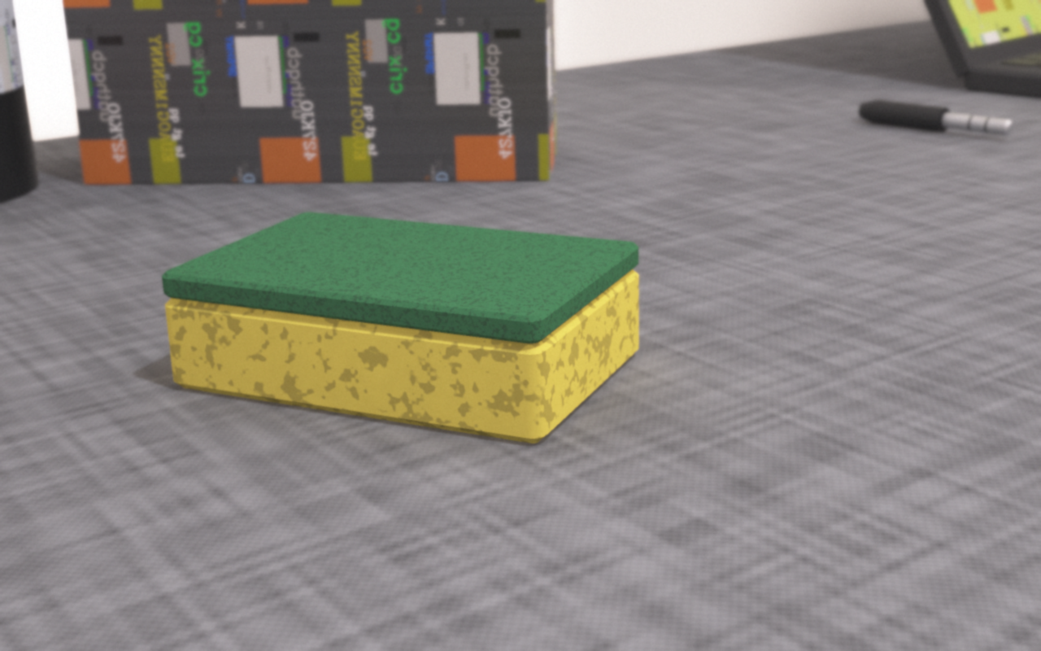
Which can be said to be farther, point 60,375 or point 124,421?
point 60,375

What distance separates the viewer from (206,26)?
0.515 meters

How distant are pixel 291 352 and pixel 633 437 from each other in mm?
79

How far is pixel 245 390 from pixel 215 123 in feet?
0.771

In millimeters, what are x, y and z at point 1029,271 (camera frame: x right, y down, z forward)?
(147, -16, 399)

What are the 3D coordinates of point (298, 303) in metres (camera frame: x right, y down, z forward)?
(-0.049, -0.005, 0.304)

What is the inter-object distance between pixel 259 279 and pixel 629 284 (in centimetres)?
8.6

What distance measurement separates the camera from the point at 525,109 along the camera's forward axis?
1.694 ft

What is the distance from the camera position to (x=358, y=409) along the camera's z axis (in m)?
0.306

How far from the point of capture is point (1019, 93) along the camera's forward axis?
67.1 centimetres

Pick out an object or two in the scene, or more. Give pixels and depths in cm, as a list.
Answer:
- plug [928, 118]: 59.2 cm

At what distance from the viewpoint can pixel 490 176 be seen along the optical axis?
1.725 ft

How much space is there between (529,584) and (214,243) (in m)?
0.249

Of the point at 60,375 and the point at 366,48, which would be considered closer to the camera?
the point at 60,375

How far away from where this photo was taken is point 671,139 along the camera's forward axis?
596 mm

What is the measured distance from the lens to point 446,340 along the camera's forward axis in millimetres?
291

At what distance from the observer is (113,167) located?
53.6 centimetres
